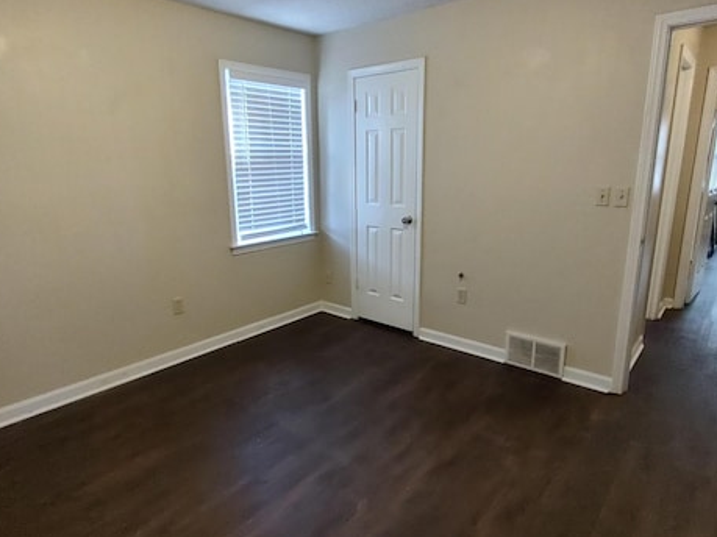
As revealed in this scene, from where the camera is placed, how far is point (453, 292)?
134 inches

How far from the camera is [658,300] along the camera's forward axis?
404cm

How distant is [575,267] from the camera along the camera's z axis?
111 inches

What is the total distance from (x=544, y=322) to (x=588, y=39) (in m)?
1.68

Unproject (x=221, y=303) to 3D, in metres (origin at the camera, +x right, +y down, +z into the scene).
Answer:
(-1.05, 0.27, 3.47)

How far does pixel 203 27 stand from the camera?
3.02 meters

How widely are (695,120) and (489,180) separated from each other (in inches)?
86.8

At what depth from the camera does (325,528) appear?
1.79 meters

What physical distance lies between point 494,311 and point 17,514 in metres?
2.81

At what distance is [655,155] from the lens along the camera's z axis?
2494mm

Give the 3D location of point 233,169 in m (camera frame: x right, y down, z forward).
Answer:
(-0.93, -0.73, 3.37)

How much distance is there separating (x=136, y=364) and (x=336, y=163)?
86.3 inches

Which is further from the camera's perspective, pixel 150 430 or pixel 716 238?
pixel 716 238

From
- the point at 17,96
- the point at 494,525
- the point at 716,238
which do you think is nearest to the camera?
the point at 494,525

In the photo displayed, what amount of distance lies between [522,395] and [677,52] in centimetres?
234

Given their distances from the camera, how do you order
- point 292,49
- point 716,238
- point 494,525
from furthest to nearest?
point 716,238 → point 292,49 → point 494,525

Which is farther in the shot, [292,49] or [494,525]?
[292,49]

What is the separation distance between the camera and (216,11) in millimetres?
3055

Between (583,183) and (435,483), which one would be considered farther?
(583,183)

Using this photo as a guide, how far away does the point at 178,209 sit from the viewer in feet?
10.2

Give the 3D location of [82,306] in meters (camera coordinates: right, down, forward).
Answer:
(-1.65, 0.23, 2.71)

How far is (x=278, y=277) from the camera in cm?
388

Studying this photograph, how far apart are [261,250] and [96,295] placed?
4.17 ft
